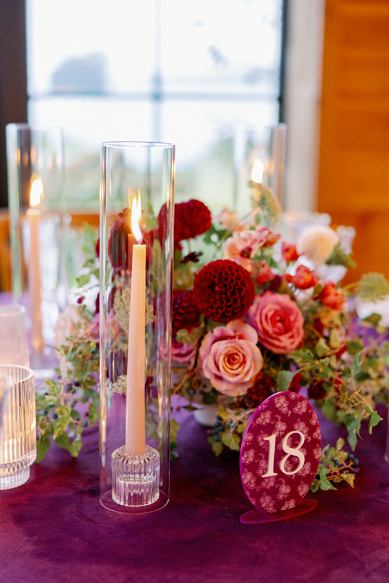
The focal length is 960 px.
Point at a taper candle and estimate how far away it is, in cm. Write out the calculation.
Position in the image: (136, 343)
Edges: (134, 452), (139, 194)
Size in pixels = √((139 - 134)² + (452 - 194)²) = 258 px
True size ≈ 24.2 cm
Depth = focal length · true size / size in pixels = 960 · 24.2 / 258 = 90.0 cm
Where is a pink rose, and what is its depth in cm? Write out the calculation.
Position in the image: (231, 357)
Edges: (231, 321), (231, 396)
Size in pixels = 396 - 321 = 75 px
True size ≈ 7.6 cm
Depth = focal length · true size / size in pixels = 960 · 7.6 / 75 = 97.3 cm
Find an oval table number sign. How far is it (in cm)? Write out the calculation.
Position in the image: (280, 458)
Edges: (271, 521), (290, 392)
Size in pixels = √((290 - 271)² + (521 - 392)²) = 130 px
True size ≈ 12.2 cm
Depth = focal length · true size / size in pixels = 960 · 12.2 / 130 = 90.1 cm
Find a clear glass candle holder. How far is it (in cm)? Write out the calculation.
Position in the image: (135, 322)
Edges: (135, 512), (137, 144)
Size in pixels = √((137 - 135)² + (512 - 144)²) = 368 px
True size ≈ 34.4 cm
Depth = focal length · true size / size in pixels = 960 · 34.4 / 368 = 89.7 cm
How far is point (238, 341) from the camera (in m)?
0.987
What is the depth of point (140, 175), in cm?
86.5
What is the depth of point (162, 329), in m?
0.911
